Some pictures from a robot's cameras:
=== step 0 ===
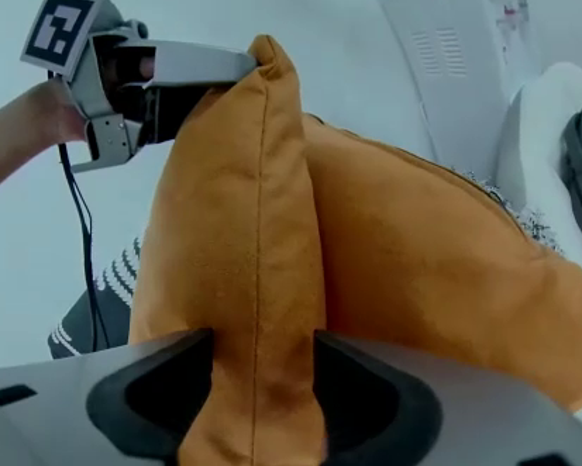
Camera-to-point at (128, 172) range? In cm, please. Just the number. 46.5
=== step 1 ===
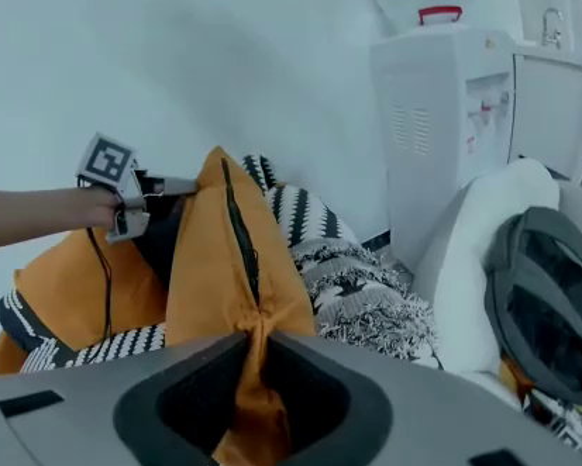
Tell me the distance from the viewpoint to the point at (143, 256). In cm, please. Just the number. 49.0
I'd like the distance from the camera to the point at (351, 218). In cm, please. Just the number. 84.8
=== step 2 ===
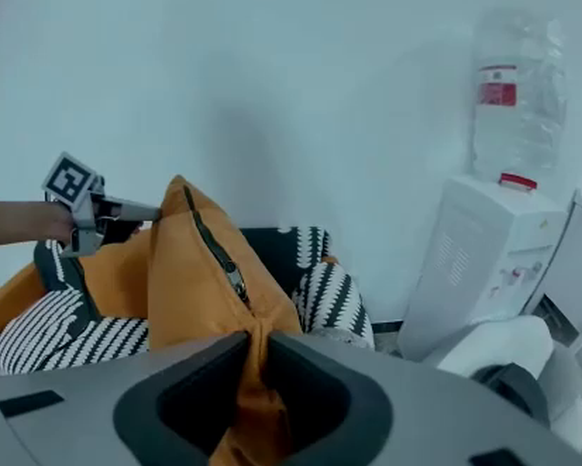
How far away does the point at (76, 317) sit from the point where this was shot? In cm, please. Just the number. 64.4
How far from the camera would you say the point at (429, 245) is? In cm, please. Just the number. 77.1
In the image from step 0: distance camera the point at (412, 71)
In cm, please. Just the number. 50.6
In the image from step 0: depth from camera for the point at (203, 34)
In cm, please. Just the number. 35.2
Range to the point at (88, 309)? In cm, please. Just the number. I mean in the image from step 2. 70.8
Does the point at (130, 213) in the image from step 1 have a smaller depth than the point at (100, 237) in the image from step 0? yes
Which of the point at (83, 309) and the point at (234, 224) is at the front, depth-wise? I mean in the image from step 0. point at (234, 224)
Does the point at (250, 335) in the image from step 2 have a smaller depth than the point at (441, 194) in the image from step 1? yes
